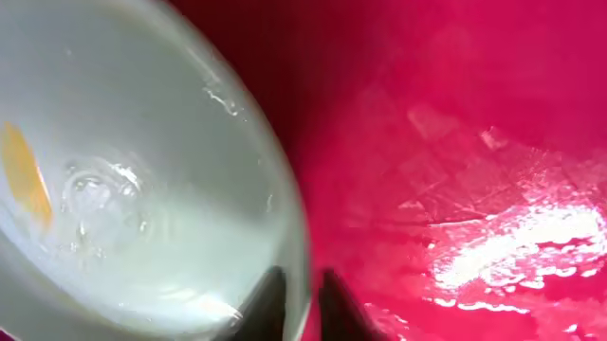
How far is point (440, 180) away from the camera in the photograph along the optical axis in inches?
3.80

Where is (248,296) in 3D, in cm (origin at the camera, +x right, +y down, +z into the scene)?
(-2.2, 5.4, 13.1)

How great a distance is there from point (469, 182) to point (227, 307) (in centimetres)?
11.0

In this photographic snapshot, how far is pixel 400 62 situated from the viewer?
0.085 m

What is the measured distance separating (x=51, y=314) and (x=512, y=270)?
0.692ft

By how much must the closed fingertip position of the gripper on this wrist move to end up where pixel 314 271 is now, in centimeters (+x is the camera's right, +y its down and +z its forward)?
(0.6, 0.6, 2.7)

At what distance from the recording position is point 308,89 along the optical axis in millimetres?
94

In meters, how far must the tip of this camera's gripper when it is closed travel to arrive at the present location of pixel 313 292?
0.033

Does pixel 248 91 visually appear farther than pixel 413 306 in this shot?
No

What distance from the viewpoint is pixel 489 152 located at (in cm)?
9.0

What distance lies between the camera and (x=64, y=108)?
4.45 inches

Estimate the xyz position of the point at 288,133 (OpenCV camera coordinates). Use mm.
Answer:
(-4, -12, 101)

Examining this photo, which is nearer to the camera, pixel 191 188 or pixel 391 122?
pixel 391 122

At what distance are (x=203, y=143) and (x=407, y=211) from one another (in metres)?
0.073

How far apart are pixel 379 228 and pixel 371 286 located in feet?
0.088

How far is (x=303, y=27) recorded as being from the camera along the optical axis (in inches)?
3.44

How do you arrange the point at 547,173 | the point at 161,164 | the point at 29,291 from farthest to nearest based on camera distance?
the point at 29,291 > the point at 161,164 > the point at 547,173

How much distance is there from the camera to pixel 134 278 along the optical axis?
141 mm

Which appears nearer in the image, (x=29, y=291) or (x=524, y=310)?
(x=524, y=310)

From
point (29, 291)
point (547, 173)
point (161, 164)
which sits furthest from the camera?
point (29, 291)

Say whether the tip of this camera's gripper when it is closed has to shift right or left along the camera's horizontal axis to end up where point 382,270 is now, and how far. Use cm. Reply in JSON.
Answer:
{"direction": "right", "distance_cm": 3.1}

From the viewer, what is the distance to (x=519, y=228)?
0.097 meters

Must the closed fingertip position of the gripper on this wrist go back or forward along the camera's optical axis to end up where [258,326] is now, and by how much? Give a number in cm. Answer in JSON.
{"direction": "back", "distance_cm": 3.5}

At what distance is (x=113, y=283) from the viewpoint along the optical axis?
5.71 inches

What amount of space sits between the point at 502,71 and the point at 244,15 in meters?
0.073

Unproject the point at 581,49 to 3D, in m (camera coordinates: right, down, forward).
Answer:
(0.070, -0.030, 0.076)

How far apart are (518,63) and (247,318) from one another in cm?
9.1
